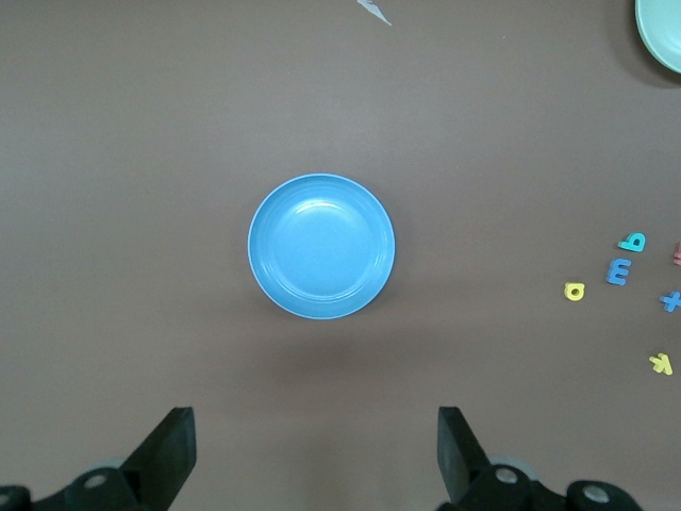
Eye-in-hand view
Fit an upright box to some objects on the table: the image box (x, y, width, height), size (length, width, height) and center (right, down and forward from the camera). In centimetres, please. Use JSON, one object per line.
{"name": "blue plate", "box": [248, 174, 147, 145], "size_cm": [19.2, 19.1, 2.0], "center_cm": [-2.5, -1.0, 56.8]}

